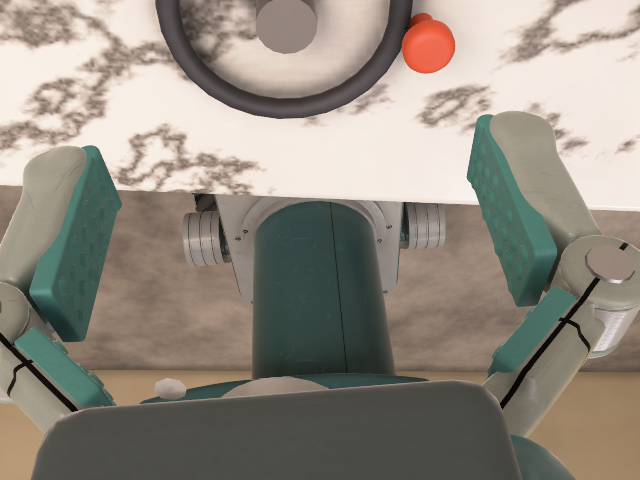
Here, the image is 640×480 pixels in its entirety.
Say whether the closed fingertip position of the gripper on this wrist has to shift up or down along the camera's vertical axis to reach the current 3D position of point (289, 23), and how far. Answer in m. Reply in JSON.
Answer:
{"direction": "up", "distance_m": 0.074}

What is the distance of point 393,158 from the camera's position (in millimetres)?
343

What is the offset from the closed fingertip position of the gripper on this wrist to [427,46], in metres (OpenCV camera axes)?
(0.050, -0.064, 0.131)

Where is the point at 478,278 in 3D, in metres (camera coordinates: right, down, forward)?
(0.461, 0.112, 1.761)

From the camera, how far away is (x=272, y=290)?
72.3 cm

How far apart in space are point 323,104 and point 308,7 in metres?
0.054

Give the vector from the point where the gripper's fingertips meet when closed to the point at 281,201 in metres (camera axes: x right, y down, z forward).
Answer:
(-0.045, -0.035, 0.681)

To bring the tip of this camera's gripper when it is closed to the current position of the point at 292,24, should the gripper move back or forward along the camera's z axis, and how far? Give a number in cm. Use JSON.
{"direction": "forward", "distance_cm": 13.5}

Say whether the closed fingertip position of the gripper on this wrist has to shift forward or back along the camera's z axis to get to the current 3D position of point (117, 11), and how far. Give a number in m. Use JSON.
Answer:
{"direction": "forward", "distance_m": 0.148}

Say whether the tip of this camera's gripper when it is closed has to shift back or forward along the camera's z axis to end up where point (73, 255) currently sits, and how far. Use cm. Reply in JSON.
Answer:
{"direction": "back", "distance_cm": 1.9}

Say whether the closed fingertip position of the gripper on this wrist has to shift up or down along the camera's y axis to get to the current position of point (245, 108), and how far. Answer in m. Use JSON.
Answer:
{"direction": "up", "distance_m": 0.047}

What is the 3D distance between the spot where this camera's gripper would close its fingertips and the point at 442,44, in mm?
156

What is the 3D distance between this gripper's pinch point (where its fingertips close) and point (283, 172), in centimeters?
22.9

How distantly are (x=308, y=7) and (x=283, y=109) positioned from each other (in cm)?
5.7

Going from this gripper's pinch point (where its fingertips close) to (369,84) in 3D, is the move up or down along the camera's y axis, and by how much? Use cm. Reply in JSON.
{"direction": "up", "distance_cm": 5.7}

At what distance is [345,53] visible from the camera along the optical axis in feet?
0.952

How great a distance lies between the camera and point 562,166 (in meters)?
0.103

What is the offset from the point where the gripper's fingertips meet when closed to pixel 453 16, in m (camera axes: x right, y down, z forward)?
(0.067, -0.087, 0.160)

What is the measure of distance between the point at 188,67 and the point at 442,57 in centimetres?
11.2

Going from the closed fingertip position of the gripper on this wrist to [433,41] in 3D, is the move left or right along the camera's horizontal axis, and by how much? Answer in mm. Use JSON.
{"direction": "right", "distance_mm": 52}
